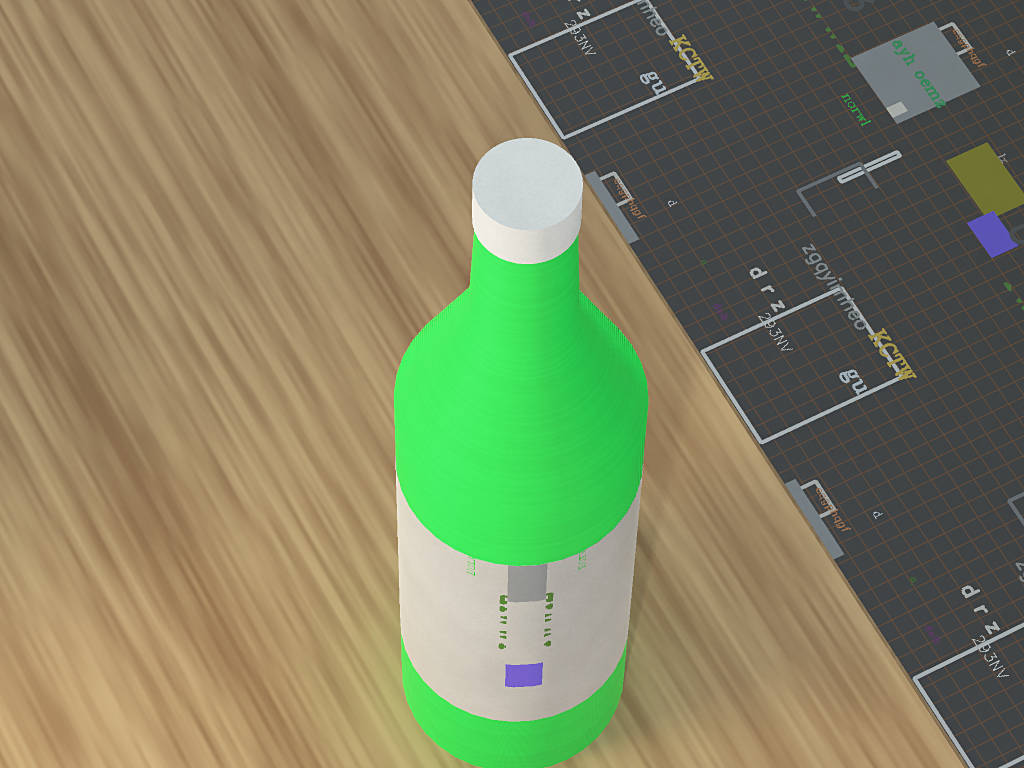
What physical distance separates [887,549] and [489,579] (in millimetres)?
1074

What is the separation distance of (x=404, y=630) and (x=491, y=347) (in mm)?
186

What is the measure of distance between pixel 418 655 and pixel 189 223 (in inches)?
8.91

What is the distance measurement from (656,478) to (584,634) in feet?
0.469

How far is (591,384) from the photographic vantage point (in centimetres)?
105.8

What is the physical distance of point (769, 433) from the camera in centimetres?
220.1

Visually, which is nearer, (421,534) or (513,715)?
(421,534)

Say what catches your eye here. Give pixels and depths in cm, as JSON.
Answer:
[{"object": "bottle", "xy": [518, 483], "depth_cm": 106.7}]

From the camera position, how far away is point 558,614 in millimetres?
1136

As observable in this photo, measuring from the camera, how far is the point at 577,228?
1001mm

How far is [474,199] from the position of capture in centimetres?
99.2

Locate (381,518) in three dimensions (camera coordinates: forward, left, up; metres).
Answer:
(1.281, 0.046, -0.047)

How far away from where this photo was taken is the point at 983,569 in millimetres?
2157

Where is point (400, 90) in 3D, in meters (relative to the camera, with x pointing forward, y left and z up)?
(1.373, 0.042, 0.110)

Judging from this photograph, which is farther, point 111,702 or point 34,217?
point 34,217

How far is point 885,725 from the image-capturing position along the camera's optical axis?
1244 mm

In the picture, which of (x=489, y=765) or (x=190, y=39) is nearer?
(x=489, y=765)

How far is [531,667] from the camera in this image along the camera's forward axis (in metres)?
1.165
